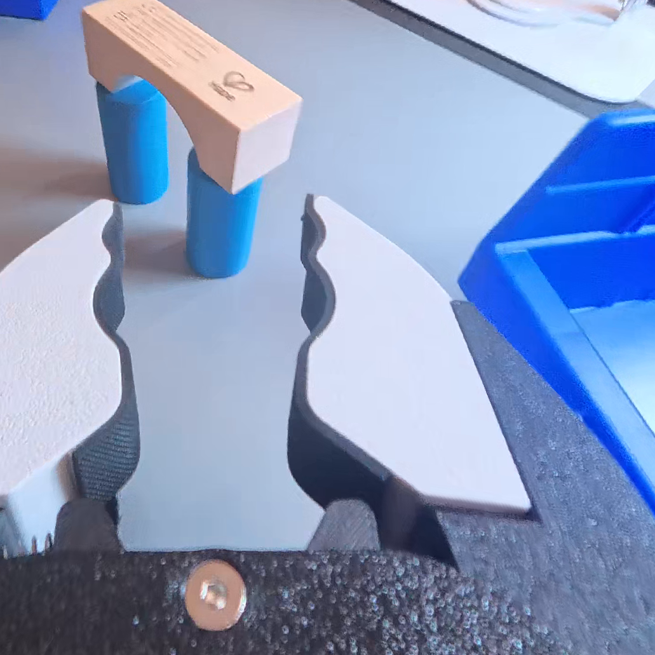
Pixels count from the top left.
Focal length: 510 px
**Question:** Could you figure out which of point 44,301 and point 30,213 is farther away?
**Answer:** point 30,213

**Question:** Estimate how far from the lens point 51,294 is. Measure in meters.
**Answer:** 0.085

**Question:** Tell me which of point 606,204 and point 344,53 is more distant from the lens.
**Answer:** point 344,53

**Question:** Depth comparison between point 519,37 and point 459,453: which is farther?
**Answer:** point 519,37

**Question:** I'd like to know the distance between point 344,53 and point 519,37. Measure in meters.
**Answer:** 0.135

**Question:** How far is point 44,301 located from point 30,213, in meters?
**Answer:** 0.169

